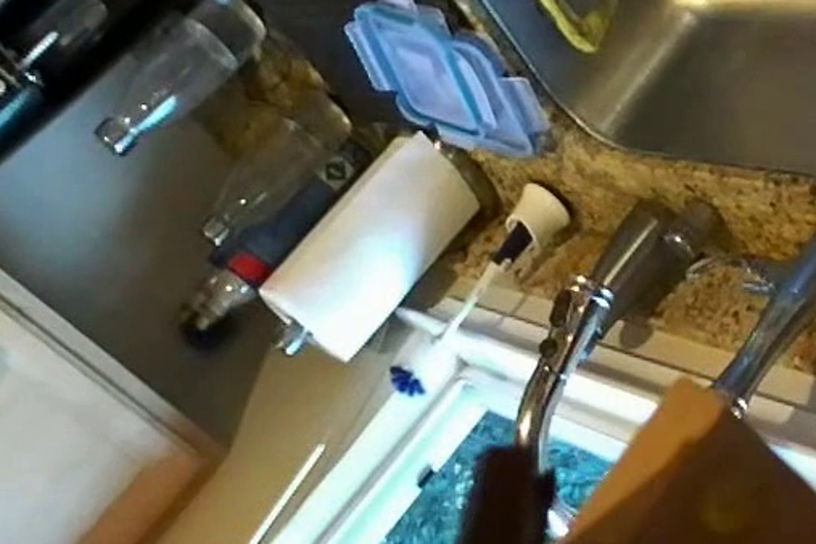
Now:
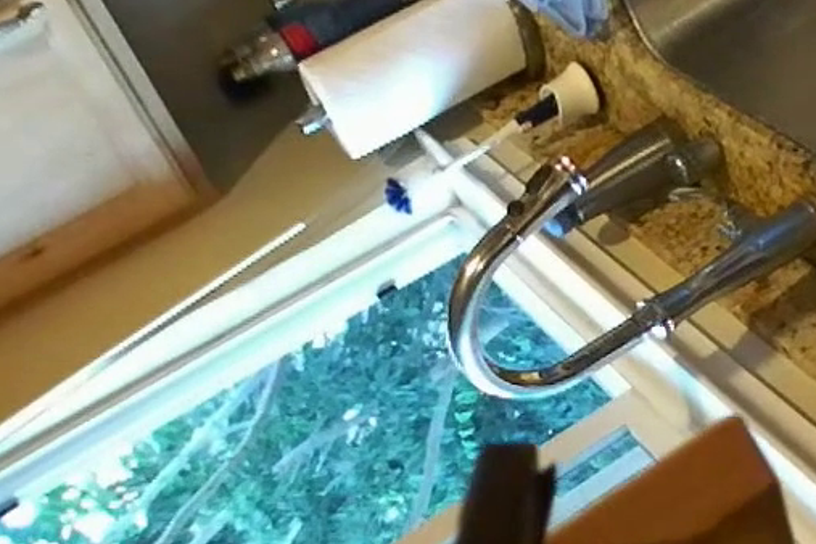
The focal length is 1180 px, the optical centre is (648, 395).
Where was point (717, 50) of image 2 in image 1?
[668, 117]
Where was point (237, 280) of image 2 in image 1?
[278, 524]
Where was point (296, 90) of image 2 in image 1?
[265, 317]
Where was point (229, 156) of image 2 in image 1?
[221, 407]
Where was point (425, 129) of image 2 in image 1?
[406, 305]
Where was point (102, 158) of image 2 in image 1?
[100, 456]
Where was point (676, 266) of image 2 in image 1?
[714, 342]
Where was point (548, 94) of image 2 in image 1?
[515, 224]
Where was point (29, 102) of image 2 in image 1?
[9, 429]
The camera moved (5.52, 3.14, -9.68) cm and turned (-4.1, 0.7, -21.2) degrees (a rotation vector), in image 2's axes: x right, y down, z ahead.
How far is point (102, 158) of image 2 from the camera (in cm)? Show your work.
Match in image 1: (100, 456)
Lens distortion: small
Corrected for the turn = (100, 456) rotated by (4.1, -0.7, 21.2) degrees = (111, 166)
Disparity in x = 111 - 102 = 9 px, too small to triangulate
Estimated depth ≈ 156.3 cm
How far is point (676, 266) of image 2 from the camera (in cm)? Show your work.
Match in image 1: (714, 342)
Lens distortion: small
Corrected for the turn = (714, 342) rotated by (4.1, -0.7, 21.2) degrees = (730, 284)
Disparity in x = 730 - 676 = 54 px
Pixels from centre = 730 - 648 = 82 px
Depth = (focal length × move right - pixels from centre × move ahead) / disparity = (1180 × 5.52 - 82 × (-9.68)) / 54 = (6513.6 - (-793.76)) / 54 = 7307.36 / 54 = 135.3 cm
